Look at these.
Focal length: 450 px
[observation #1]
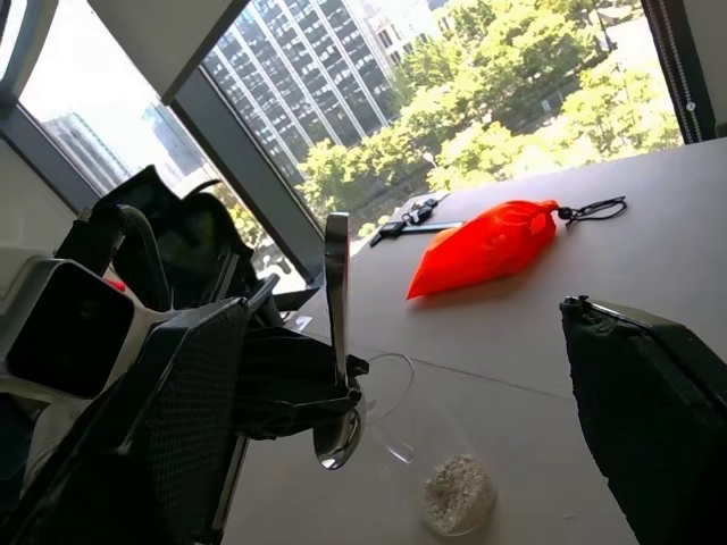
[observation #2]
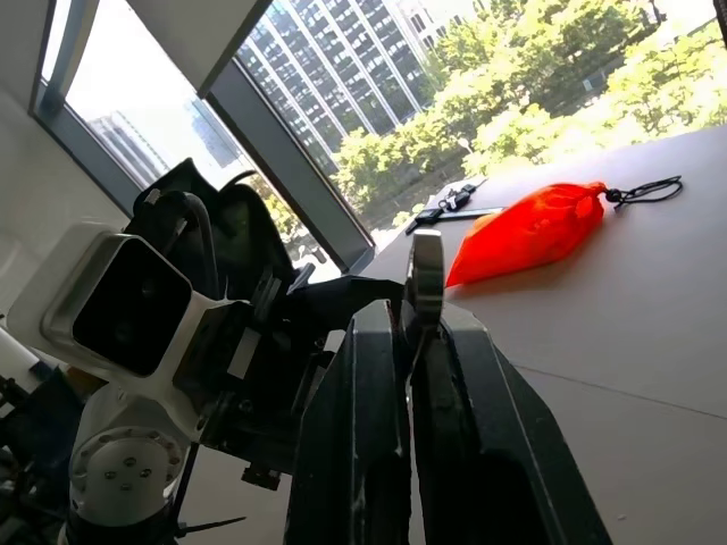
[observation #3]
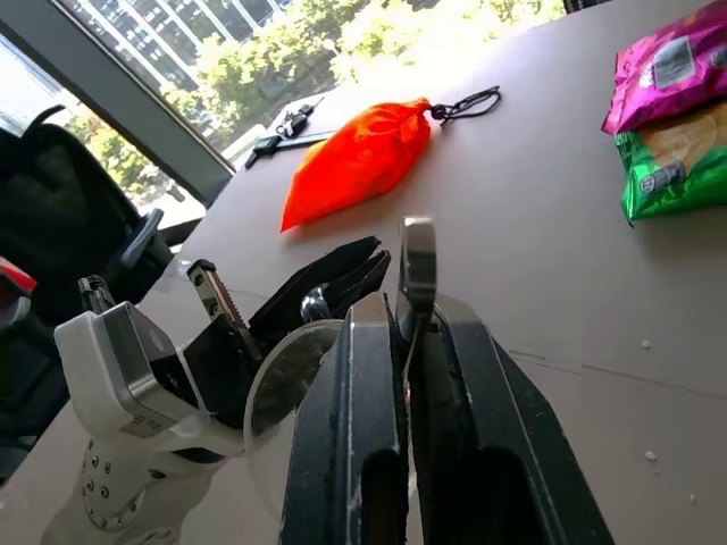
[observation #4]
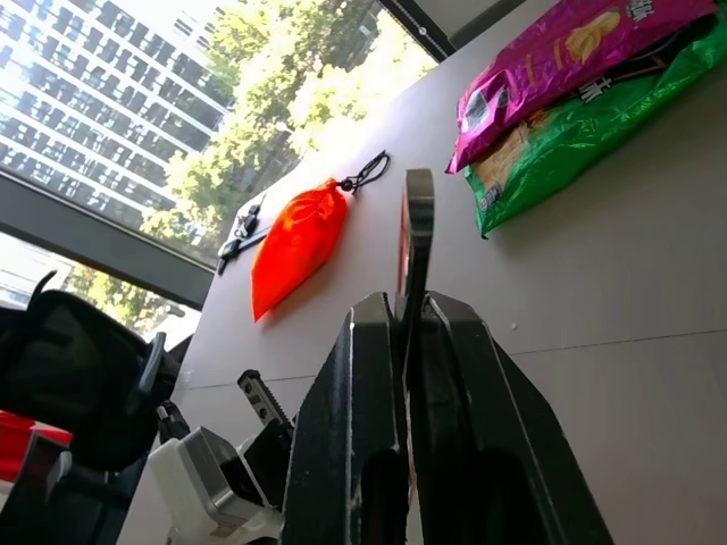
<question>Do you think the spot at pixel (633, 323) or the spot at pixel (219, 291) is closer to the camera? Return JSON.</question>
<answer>{"result": "spot at pixel (633, 323)"}</answer>
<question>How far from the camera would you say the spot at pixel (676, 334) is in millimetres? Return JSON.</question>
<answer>{"result_mm": 241}</answer>
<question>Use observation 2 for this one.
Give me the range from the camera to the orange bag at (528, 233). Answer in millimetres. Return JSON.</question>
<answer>{"result_mm": 512}</answer>
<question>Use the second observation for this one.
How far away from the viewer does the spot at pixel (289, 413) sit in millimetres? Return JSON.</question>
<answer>{"result_mm": 177}</answer>
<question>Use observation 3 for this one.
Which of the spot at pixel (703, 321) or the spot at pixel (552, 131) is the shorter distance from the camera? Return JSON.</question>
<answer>{"result": "spot at pixel (703, 321)"}</answer>
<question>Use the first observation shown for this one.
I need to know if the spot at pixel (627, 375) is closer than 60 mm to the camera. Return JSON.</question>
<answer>{"result": false}</answer>
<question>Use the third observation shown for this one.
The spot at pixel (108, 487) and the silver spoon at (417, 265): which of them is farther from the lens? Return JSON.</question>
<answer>{"result": "spot at pixel (108, 487)"}</answer>
